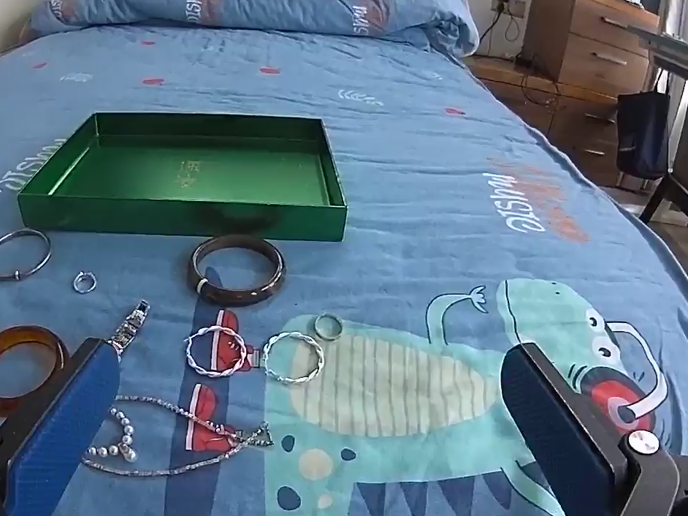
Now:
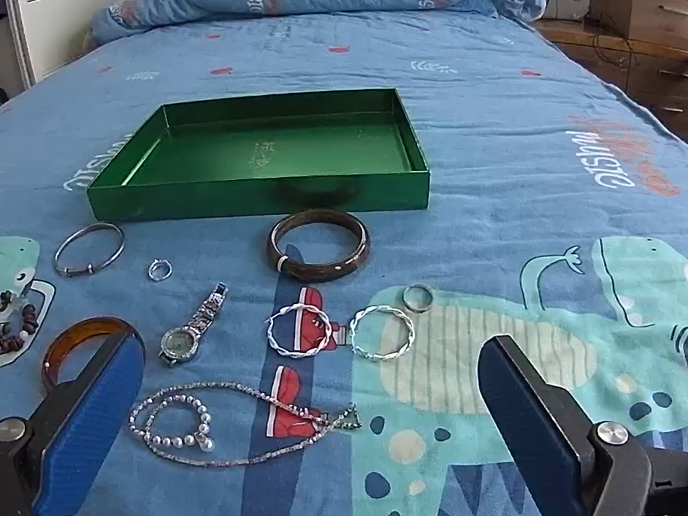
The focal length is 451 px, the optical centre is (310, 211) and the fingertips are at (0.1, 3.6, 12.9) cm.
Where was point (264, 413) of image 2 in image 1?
[183, 428]
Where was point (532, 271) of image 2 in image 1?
[438, 308]
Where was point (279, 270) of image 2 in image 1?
[198, 291]
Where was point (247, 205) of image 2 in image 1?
[171, 225]
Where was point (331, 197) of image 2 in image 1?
[251, 224]
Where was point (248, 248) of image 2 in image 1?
[170, 267]
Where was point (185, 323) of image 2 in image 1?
[109, 337]
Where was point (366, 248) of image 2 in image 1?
[281, 276]
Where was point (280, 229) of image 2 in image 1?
[201, 251]
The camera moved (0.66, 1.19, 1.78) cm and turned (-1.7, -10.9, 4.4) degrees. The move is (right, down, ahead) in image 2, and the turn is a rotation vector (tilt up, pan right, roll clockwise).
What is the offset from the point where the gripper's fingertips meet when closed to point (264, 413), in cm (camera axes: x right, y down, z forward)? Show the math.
Same point in image 1: (183, 428)
Lens distortion: too large to triangulate
Depth by eye: about 22.6 cm
Right of the camera: about -2.5 cm
Down from the camera: about 10.9 cm
Offset = (right, down, depth) - fingertips = (-2.5, 10.9, 22.6) - (0.1, 3.6, 12.9) = (-2.6, 7.3, 9.7) cm
Between the fingers? no
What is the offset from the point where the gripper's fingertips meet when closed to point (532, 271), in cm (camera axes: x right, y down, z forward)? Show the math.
Same point in image 1: (438, 308)
Lens distortion: too large to triangulate
Depth by eye: about 29.1 cm
Right of the camera: about 15.8 cm
Down from the camera: about 4.2 cm
Offset = (right, down, depth) - fingertips = (15.8, 4.2, 29.1) - (0.1, 3.6, 12.9) = (15.7, 0.6, 16.2) cm
Between the fingers? no
